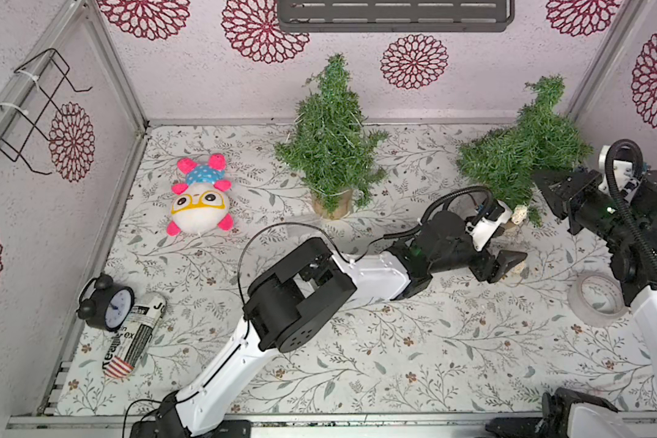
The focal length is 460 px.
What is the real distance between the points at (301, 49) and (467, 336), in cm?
73.5
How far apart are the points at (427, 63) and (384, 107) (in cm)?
17.5
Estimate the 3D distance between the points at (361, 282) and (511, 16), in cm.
64.2
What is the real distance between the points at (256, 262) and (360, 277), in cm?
41.3
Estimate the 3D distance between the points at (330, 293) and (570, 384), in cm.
55.1
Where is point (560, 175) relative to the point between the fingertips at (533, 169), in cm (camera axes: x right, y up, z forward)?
2.8, -1.0, -3.3
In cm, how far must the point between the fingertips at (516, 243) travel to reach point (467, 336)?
20.2
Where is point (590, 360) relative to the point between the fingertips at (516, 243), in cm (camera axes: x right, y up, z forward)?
12.9, -21.5, -1.9
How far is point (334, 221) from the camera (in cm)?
103.7
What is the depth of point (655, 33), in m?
0.969
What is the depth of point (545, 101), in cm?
77.0
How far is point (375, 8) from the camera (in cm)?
95.0
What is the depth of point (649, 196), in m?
0.570
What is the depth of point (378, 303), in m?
0.918
